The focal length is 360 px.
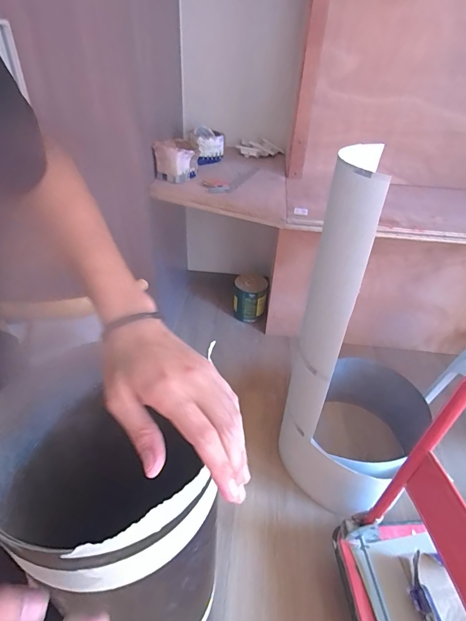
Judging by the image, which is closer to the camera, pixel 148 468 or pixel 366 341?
pixel 148 468

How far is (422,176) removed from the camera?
55.97 inches

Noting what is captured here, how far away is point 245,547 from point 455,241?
3.636 ft

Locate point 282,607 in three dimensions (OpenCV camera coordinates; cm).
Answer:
(13.3, 79.9, 97.7)

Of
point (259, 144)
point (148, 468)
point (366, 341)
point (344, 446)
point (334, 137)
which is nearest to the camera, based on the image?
point (148, 468)

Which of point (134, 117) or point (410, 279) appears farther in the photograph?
point (410, 279)

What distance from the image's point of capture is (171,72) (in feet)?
4.03

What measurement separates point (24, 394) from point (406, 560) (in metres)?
1.03

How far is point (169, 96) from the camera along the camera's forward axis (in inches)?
49.13

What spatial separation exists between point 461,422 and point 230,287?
122.8cm

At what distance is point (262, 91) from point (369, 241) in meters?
0.95

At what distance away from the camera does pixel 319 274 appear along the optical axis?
0.93 meters

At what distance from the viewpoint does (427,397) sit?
1.30m

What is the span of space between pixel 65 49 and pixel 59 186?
0.94 metres

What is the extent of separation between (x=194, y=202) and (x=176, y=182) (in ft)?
0.41

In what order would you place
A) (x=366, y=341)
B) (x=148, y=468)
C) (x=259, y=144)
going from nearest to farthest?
(x=148, y=468) < (x=259, y=144) < (x=366, y=341)

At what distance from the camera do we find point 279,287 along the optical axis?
5.910 feet

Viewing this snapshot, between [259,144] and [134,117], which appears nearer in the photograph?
[134,117]

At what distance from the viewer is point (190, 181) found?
1277 millimetres

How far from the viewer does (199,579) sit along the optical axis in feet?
1.41

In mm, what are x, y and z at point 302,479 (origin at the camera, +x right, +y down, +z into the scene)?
(235, 573, 1232)

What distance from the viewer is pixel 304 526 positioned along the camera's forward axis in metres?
1.13

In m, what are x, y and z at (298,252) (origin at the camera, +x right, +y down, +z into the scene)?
(0.291, -0.260, 1.626)
